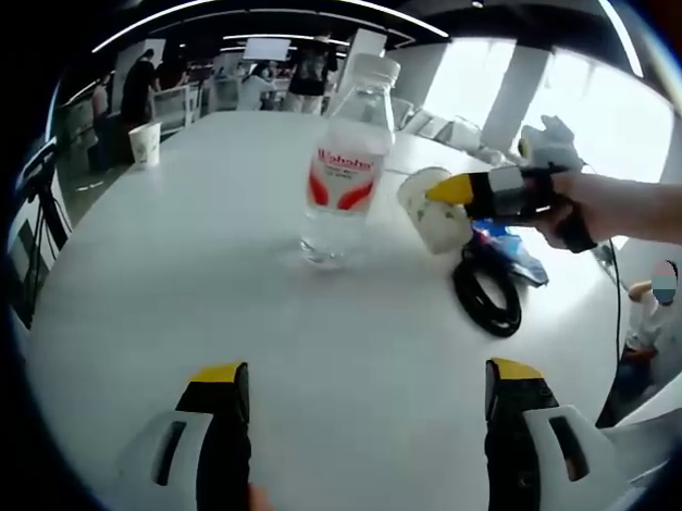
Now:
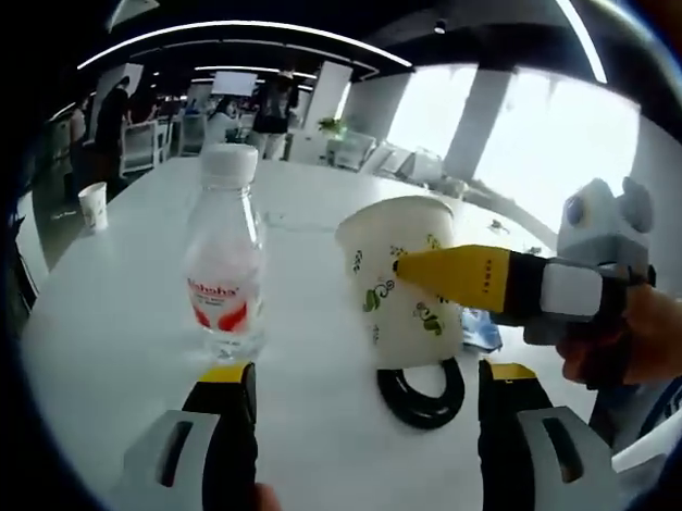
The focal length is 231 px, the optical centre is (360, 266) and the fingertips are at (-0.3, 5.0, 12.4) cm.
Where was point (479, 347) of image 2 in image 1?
[529, 279]
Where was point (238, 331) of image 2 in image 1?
[354, 212]
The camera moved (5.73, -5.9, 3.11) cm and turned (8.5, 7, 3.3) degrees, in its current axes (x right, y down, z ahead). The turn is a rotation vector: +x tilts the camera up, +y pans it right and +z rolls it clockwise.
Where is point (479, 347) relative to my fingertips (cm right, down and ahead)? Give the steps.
Match in image 1: (529, 279)
Lens distortion: too large to triangulate
Depth ≈ 26.3 cm
Right of the camera ≈ 15.7 cm
Down from the camera ≈ 10.7 cm
From the fingertips = (right, down, depth) - fingertips = (15.7, 10.7, 26.3) - (-0.3, 5.0, 12.4) = (16.0, 5.7, 13.9) cm
If I closed now, would that point be between the fingertips? no
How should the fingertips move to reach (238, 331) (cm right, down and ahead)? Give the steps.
Match in image 1: (354, 212)
Lens distortion: too large to triangulate
Depth ≈ 13.9 cm
Right of the camera ≈ -8.4 cm
Down from the camera ≈ 4.4 cm
From the fingertips = (right, down, depth) - fingertips = (-8.4, 4.4, 13.9) - (-0.3, 5.0, 12.4) = (-8.1, -0.6, 1.5) cm
If I closed now, would that point be between the fingertips? no
